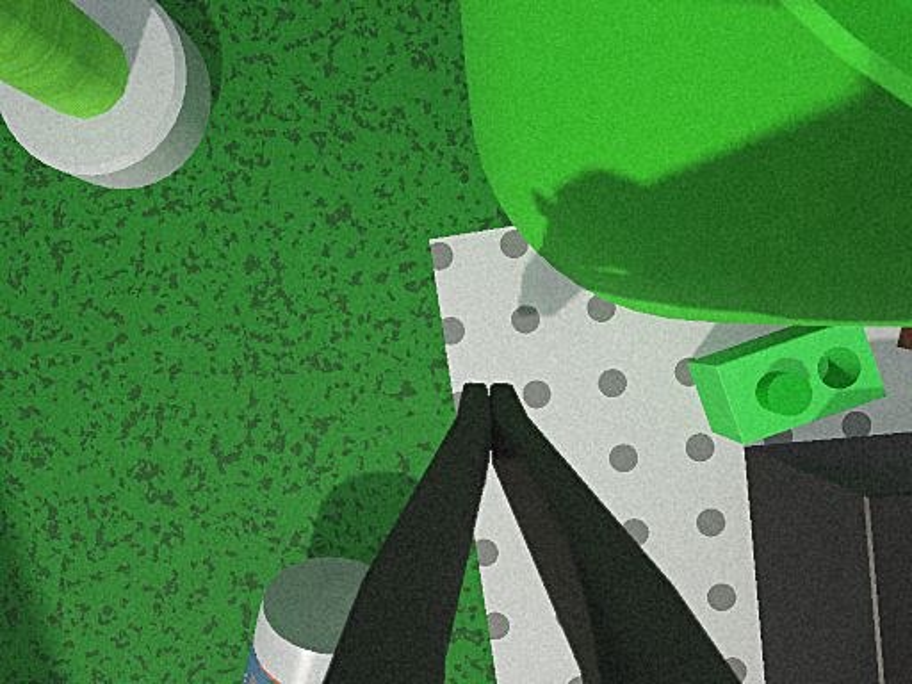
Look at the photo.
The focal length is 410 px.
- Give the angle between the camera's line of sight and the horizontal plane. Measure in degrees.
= 88
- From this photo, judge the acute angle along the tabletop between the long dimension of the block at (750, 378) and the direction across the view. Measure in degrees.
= 20
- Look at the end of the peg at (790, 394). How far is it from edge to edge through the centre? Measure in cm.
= 1.8
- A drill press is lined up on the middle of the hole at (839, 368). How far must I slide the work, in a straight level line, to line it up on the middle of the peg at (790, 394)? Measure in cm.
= 2.7
